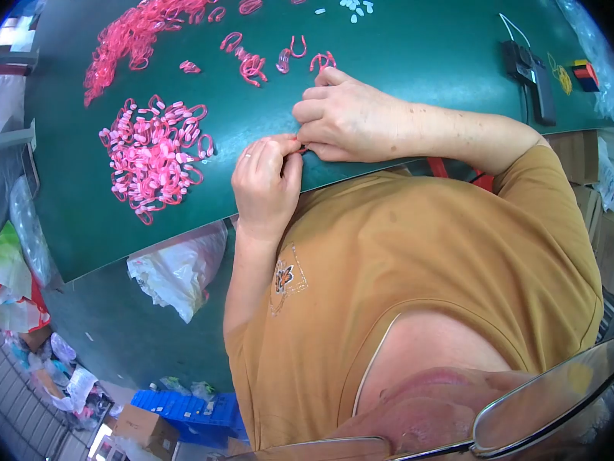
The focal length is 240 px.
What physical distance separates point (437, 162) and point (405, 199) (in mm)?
810

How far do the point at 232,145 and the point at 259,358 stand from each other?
27.3 centimetres

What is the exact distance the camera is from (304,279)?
0.243 meters

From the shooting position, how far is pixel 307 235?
0.281m

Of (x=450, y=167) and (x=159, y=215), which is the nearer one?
(x=159, y=215)

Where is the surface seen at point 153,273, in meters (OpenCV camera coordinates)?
(-0.517, 0.143, 0.665)

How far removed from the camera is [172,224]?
337 millimetres

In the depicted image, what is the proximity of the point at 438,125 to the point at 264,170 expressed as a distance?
0.189m

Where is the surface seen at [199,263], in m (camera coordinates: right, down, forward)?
(-0.404, 0.124, 0.815)

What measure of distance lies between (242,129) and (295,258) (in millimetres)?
189

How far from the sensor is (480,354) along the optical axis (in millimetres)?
114

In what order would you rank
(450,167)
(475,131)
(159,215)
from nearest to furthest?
1. (475,131)
2. (159,215)
3. (450,167)

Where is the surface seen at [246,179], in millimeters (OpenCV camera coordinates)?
(-65, -54, 243)

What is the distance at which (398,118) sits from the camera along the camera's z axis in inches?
7.92

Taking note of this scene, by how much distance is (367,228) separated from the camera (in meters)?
0.240

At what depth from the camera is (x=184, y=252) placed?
30.60 inches

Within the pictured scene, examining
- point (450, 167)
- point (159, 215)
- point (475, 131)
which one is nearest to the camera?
point (475, 131)

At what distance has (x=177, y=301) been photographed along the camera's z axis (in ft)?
2.253

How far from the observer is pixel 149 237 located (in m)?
0.341

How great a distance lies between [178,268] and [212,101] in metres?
0.653

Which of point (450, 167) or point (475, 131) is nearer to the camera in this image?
point (475, 131)

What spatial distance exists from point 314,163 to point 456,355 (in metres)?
0.277
